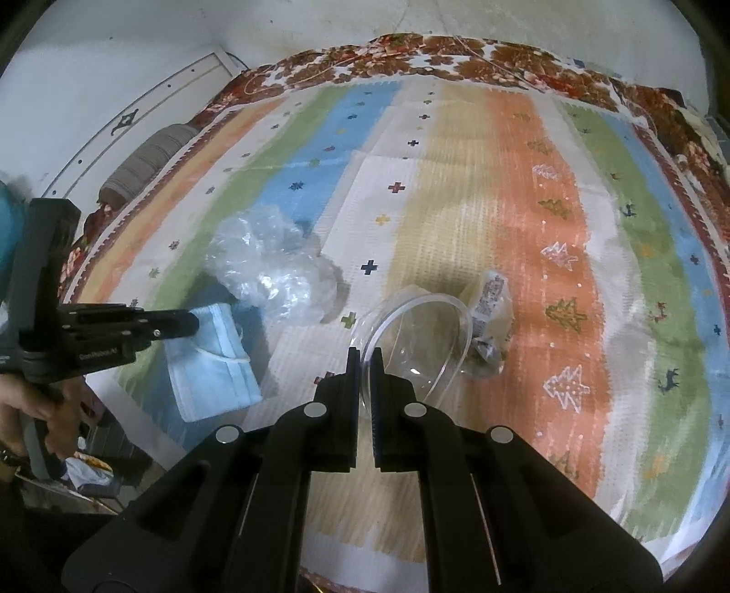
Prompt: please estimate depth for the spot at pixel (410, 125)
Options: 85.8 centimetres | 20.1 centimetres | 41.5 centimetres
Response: 41.5 centimetres

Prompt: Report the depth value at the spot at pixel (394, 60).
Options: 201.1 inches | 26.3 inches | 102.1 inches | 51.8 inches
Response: 26.3 inches

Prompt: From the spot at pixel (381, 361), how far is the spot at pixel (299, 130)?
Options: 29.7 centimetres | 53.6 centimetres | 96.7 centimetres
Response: 53.6 centimetres

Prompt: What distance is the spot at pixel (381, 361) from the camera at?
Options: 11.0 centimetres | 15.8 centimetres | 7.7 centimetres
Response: 11.0 centimetres

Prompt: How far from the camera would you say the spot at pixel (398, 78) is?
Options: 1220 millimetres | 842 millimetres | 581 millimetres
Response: 581 millimetres

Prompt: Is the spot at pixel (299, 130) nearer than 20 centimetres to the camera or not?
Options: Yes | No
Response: No

